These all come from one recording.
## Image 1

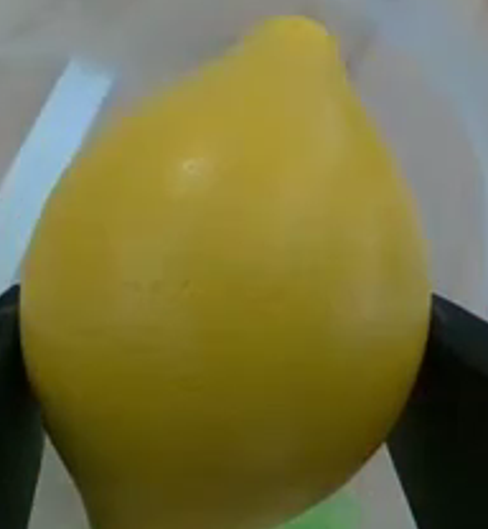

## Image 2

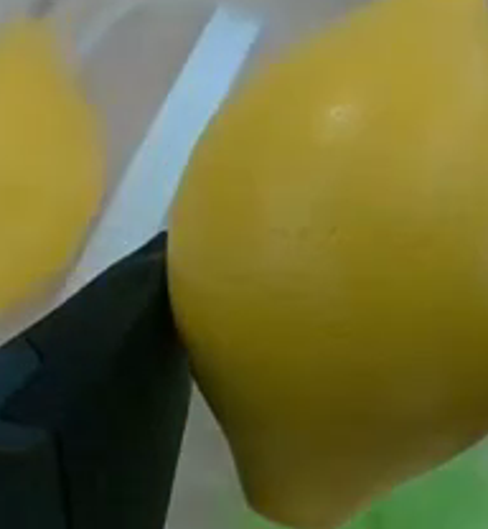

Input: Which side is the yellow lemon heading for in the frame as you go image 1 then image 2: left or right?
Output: Right.
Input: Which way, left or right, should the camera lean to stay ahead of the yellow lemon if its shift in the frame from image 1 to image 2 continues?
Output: Right.
